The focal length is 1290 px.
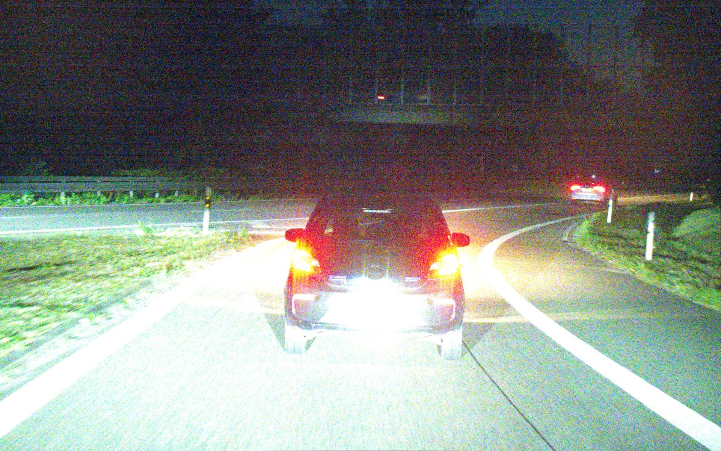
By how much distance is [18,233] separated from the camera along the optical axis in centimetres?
2741

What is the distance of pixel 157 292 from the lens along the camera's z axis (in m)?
16.7

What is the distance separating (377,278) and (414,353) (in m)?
0.67

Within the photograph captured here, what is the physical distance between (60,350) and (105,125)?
6294cm

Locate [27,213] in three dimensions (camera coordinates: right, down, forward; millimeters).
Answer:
(-8948, -211, 34862)

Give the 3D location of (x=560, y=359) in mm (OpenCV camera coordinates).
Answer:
(1904, 1296, 12090)

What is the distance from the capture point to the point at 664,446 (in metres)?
8.05

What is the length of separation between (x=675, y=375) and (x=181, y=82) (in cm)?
6720

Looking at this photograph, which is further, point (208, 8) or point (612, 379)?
point (208, 8)

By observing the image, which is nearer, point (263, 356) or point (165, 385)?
point (165, 385)

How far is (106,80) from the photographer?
232ft

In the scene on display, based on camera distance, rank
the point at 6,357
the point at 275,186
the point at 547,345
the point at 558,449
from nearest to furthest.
1. the point at 558,449
2. the point at 6,357
3. the point at 547,345
4. the point at 275,186

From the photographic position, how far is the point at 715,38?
3813 cm

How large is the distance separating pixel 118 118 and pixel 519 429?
235 feet

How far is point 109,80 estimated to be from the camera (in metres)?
70.8

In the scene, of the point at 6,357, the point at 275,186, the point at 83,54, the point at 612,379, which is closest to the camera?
the point at 6,357

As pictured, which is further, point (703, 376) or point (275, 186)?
point (275, 186)

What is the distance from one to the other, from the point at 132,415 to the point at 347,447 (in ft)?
5.27

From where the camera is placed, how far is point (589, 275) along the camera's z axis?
78.8 feet

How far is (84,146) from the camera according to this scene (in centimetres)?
7479

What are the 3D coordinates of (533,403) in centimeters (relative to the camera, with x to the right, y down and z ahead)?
(132, 136, 969)

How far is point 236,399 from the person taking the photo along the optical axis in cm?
926

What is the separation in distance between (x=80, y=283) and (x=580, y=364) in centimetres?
777
